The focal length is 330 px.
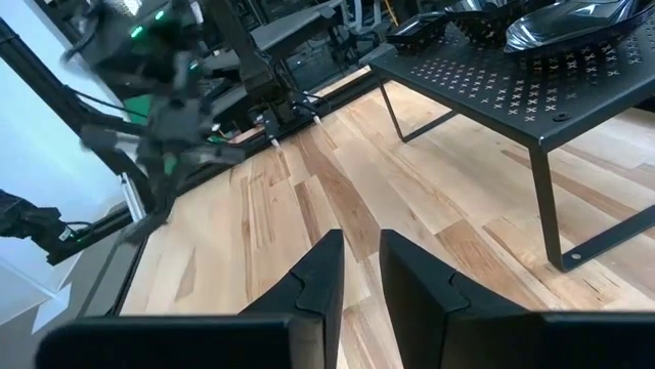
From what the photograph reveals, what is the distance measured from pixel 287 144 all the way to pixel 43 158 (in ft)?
10.719

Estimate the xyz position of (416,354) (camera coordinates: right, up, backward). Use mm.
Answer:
(18, -38, -74)

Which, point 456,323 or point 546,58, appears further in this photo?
point 546,58

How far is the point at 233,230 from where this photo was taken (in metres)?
0.545

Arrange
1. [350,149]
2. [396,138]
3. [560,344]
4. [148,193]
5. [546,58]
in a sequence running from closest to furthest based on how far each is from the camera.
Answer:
[560,344] < [546,58] < [396,138] < [350,149] < [148,193]

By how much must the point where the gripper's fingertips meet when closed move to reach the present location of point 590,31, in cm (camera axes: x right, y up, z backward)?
(16.0, 12.0, -10.9)

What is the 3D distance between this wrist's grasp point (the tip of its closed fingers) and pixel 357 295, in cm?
24.9

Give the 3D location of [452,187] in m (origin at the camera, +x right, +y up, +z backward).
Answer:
(0.144, -0.003, -0.403)

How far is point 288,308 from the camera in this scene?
5.9 cm

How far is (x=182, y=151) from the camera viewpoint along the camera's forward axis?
0.399m

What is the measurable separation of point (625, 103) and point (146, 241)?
0.733 meters

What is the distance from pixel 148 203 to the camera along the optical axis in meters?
0.752

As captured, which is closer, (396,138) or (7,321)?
(396,138)

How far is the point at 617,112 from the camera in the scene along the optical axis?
0.669 feet

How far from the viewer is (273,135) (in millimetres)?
752

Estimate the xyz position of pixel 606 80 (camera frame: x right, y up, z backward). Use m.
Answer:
(0.180, 0.069, -0.217)

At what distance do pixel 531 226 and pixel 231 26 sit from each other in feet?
1.954

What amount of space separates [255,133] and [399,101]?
35.4 centimetres

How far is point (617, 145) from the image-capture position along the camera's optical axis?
1.131 ft

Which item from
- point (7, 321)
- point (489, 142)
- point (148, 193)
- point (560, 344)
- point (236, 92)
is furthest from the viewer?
point (7, 321)

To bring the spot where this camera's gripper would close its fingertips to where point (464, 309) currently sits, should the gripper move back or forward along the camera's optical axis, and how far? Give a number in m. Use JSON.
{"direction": "back", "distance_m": 0.051}

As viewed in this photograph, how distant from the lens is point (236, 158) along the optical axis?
1.480 ft

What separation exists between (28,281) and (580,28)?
11.539 feet

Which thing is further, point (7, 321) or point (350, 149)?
point (7, 321)

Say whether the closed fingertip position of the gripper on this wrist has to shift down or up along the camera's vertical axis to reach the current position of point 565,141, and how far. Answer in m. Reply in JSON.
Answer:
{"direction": "up", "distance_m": 0.045}

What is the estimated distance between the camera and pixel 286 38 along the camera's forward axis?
1.085 metres

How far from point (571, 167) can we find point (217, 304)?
44.1 cm
